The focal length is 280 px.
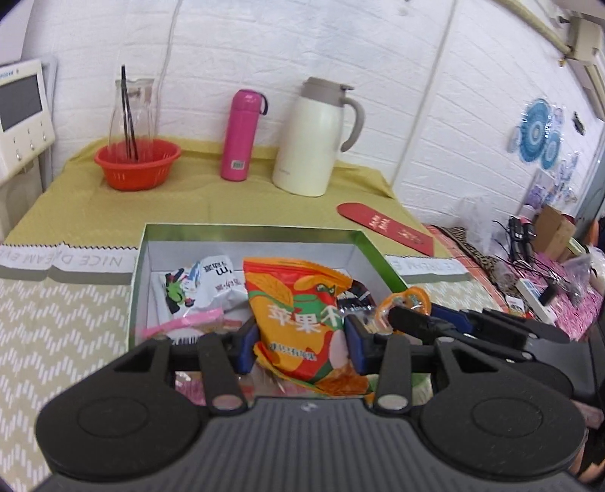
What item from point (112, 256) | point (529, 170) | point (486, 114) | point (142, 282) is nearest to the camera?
point (142, 282)

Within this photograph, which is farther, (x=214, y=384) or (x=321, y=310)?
(x=321, y=310)

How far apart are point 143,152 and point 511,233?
3.951 feet

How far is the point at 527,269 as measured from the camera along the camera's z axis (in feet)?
2.827

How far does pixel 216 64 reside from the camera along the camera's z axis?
0.487 m

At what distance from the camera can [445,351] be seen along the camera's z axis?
8.4 centimetres

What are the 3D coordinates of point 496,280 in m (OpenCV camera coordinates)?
(0.567, 0.089, 0.728)

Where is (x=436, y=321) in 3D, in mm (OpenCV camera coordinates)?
(85, 48, 175)

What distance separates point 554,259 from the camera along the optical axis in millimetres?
1125

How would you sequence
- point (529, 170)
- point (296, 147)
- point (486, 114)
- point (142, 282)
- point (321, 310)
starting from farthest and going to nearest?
point (529, 170), point (486, 114), point (296, 147), point (142, 282), point (321, 310)

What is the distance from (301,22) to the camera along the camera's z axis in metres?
0.475

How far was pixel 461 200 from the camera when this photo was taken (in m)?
0.957

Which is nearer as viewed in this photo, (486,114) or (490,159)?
(486,114)

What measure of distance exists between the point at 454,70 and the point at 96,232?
94.7 cm

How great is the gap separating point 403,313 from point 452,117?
0.801 m

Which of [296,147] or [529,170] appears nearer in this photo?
[296,147]

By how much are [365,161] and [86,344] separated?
749 mm

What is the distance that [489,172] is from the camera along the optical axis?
913mm

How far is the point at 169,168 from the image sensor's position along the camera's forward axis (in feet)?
1.571

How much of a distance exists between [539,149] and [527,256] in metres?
0.513

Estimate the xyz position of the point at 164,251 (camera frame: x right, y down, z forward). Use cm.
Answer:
(-17.0, -0.1, 29.3)

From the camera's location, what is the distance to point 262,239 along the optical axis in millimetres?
335

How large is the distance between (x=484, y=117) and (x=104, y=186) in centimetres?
110.4
